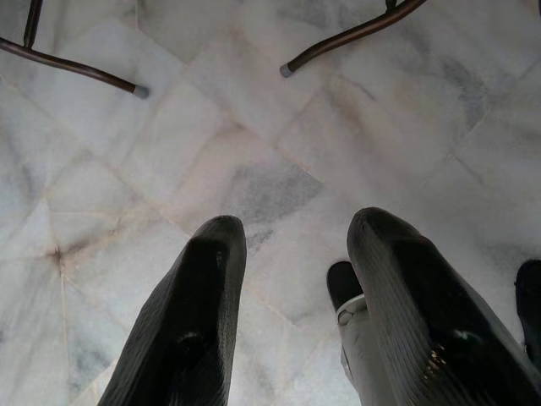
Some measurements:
how far between the spot at <105, 307> and the spot at <341, 111>
(in centimeters)
About 65.3 centimeters.
camera to the spot at <280, 385> distance pls
(in centimeters)
About 64.6 centimeters.
Give the pixel coordinates of the floor. If something is missing from the image, reply 'skip'.
<254, 128>
